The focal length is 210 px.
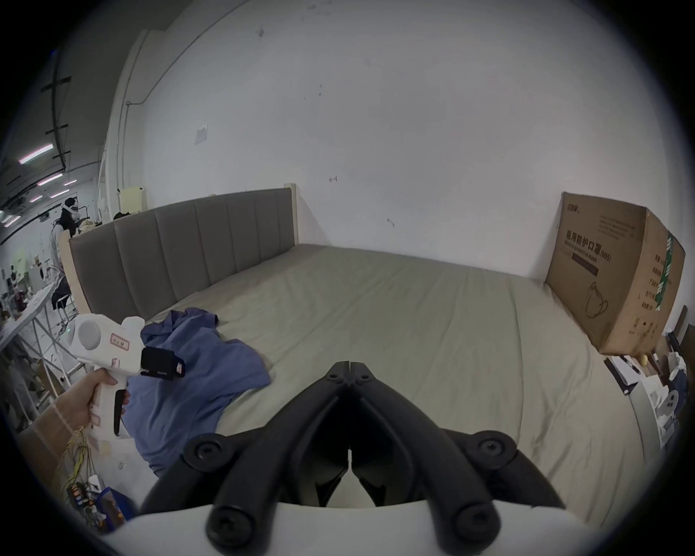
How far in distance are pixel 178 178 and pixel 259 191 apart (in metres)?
1.71

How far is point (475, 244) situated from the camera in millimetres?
905

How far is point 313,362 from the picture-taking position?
1.321ft

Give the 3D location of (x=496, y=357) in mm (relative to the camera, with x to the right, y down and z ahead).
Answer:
(353, 186, 382)

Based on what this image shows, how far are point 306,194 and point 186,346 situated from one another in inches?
40.90

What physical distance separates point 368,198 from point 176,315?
99.0 cm

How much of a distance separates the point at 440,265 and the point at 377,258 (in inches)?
12.38

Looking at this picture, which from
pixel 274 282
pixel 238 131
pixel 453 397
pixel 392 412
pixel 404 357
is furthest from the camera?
pixel 238 131

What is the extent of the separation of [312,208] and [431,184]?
687 millimetres

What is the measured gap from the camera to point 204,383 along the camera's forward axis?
0.30 meters

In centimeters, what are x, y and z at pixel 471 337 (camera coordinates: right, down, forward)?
(32.1, 15.2, 45.8)

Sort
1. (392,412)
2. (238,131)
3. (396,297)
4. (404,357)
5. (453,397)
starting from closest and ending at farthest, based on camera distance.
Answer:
(392,412)
(453,397)
(404,357)
(396,297)
(238,131)

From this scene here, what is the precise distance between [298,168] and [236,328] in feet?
3.31

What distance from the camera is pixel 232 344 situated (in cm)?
40.8

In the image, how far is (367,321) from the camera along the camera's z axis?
0.54 m

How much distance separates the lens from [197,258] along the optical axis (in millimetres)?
657

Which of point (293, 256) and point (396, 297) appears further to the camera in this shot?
point (293, 256)

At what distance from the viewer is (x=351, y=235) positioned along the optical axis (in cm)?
115.0

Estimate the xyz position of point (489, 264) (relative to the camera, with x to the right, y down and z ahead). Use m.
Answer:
(0.740, -0.071, 0.905)

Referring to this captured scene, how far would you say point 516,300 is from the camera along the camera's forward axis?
61.1 centimetres

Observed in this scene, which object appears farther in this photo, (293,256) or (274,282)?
(293,256)

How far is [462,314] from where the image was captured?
1.814 ft
